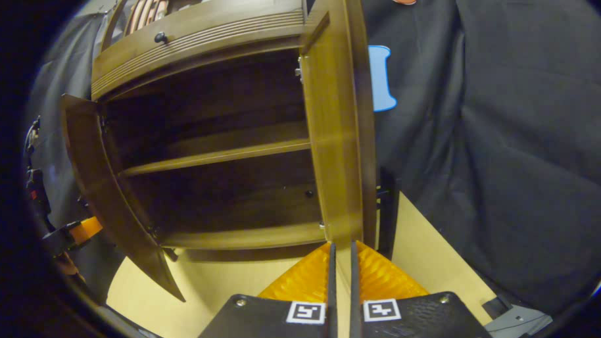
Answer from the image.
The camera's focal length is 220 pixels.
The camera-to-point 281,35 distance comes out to two hundred eighty-seven millimetres.
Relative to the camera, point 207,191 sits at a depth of eight hundred five millimetres.
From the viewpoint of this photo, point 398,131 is eight hundred four millimetres away.
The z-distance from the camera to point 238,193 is seven hundred seventy-one millimetres.
